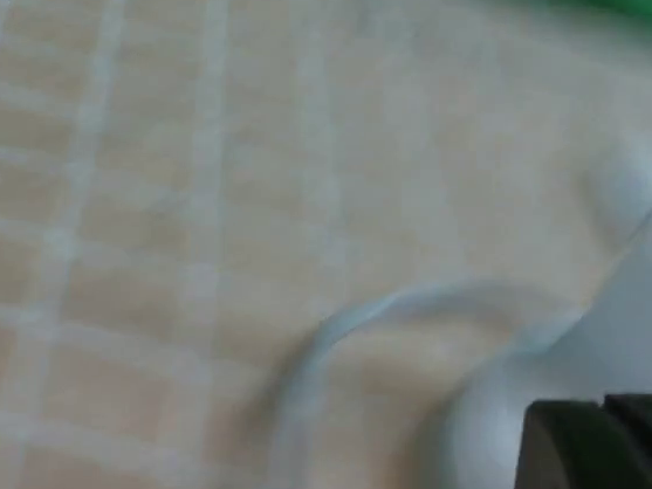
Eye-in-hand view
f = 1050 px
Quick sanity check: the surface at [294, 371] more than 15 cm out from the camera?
Yes
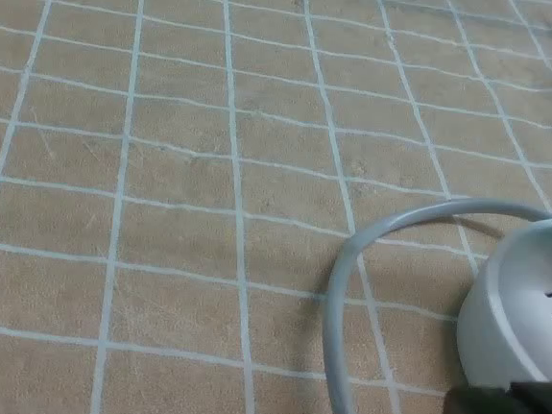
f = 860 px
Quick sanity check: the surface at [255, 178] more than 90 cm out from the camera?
No
